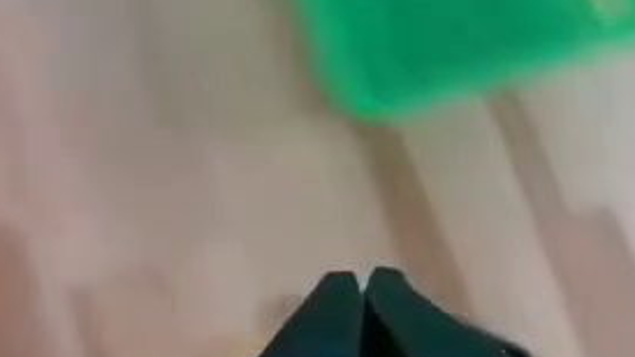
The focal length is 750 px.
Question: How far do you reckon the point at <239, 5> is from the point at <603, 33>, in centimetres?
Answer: 10.1 centimeters

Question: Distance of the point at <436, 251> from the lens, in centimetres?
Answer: 22.1 centimeters

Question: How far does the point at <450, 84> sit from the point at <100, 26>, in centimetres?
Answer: 10.4 centimeters

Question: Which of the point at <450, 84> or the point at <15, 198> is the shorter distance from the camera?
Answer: the point at <450, 84>

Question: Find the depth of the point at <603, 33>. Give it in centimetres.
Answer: 17.8 centimeters

